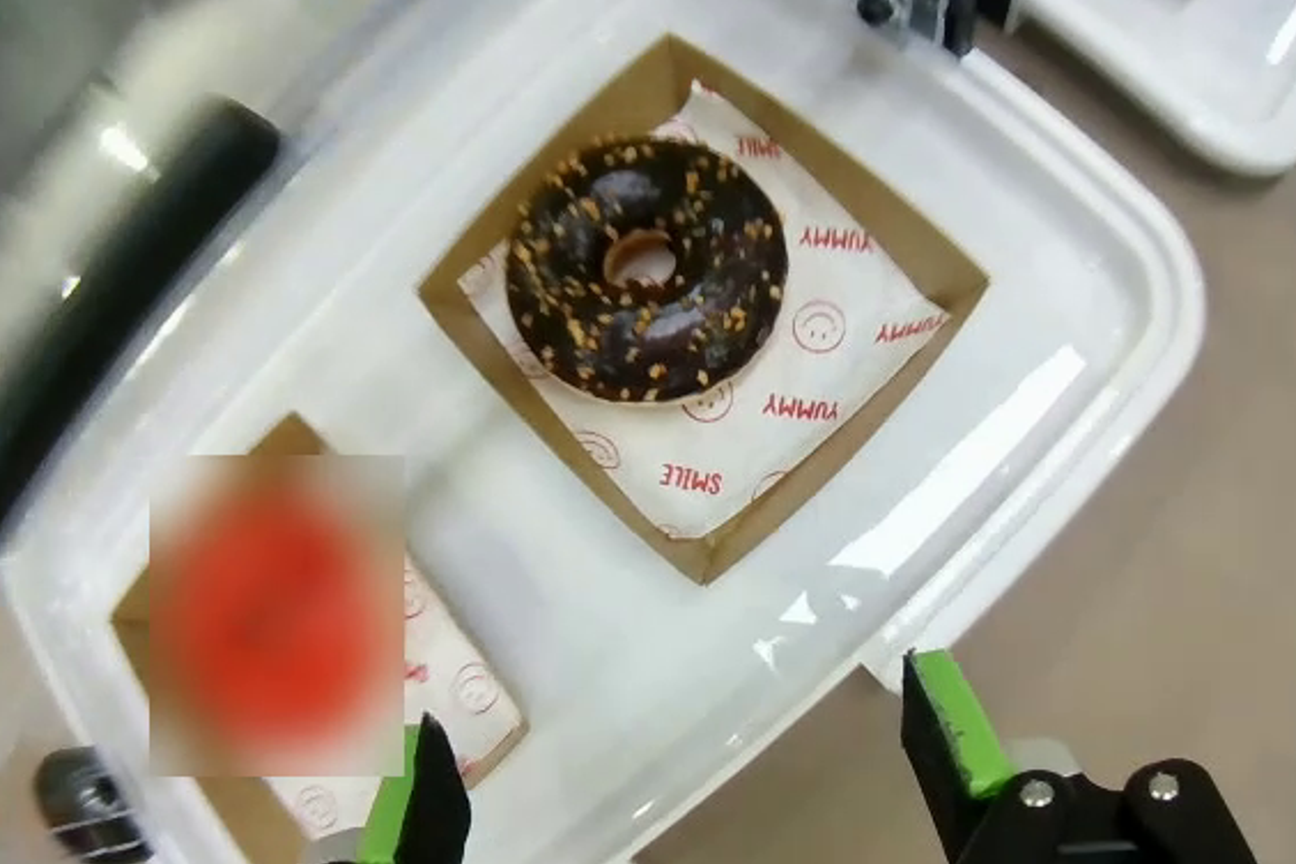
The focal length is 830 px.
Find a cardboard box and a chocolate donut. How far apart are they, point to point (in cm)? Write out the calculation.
Cardboard box: at (644, 95), depth ≈ 27.9 cm
Chocolate donut: at (637, 341), depth ≈ 25.2 cm
Offset across the image ≈ 9.2 cm
Depth offset = 27.9 - 25.2 = 2.7 cm
Straight-line distance = sqrt(offset across the image^2 + depth offset^2) = sqrt(9.2^2 + 2.7^2) = 9.6 cm
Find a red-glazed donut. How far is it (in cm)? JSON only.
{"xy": [270, 630], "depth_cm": 27.9}
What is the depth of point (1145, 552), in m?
0.241
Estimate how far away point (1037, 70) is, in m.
0.268
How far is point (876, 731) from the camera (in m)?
0.257
